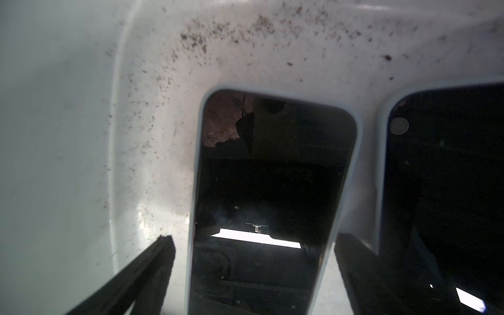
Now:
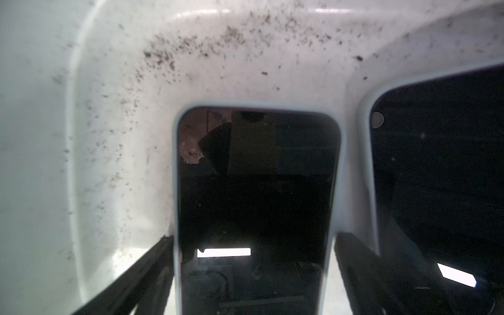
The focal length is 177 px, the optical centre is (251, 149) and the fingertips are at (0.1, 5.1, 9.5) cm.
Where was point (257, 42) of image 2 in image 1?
[286, 33]
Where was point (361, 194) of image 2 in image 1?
[369, 194]
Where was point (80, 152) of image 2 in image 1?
[120, 119]
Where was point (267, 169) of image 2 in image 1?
[286, 158]
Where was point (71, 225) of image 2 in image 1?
[108, 179]
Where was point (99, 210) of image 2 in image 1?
[131, 171]
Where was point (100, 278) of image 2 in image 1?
[127, 229]
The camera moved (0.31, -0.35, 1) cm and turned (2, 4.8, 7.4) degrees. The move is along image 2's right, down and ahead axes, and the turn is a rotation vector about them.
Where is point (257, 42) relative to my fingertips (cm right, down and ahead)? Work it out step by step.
Same point in image 1: (286, 33)
Lens distortion: small
Without the rotation = (286, 33) rotated by (-2, -4.8, -7.4) degrees = (256, 40)
Disparity in y = 40 - 42 = -2 px, too small to triangulate
Depth by eye: about 7.7 cm
Right of the camera: about 0.3 cm
Down from the camera: about -4.3 cm
From the fingertips = (right, down, depth) - fingertips = (0.3, -4.3, 7.7) - (0.1, 5.1, 9.5) = (0.2, -9.4, -1.8) cm
Is that point where the fingertips would close? no
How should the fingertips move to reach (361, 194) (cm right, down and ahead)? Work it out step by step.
Same point in image 1: (369, 194)
Lens distortion: small
Without the rotation = (369, 194) rotated by (-2, -4.8, -7.4) degrees = (354, 184)
Disparity in y = 184 - 194 = -10 px
Pixels from centre = 184 - 149 = 35 px
Depth = (focal length * move down - pixels from centre * move ahead) / disparity = (177 * (-0.35) - 35 * 1) / (-10) = (-61.95 - 35) / (-10) = -96.95 / (-10) = 9.7 cm
Right of the camera: about 6.0 cm
Down from the camera: about 2.3 cm
From the fingertips = (right, down, depth) - fingertips = (6.0, 2.3, 9.7) - (0.1, 5.1, 9.5) = (5.9, -2.8, 0.2) cm
Is that point where the fingertips would close? no
